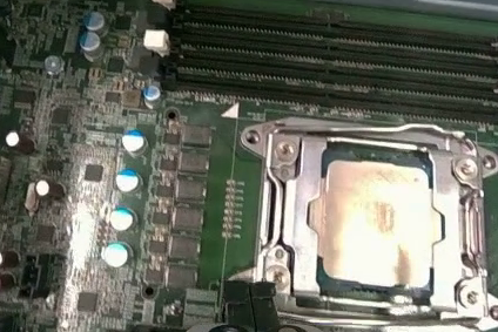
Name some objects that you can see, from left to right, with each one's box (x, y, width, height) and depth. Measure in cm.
silver blue capacitor: [79, 31, 26, 31], 18.1 cm
silver blue capacitor: [83, 11, 25, 25], 18.3 cm
silver blue capacitor: [101, 242, 29, 27], 16.1 cm
silver blue capacitor: [109, 205, 26, 27], 16.4 cm
silver blue capacitor: [115, 169, 26, 25], 16.7 cm
silver blue capacitor: [121, 129, 27, 27], 17.1 cm
silver blue capacitor: [142, 84, 20, 25], 17.6 cm
black RAM slot: [175, 6, 323, 49], 19.1 cm

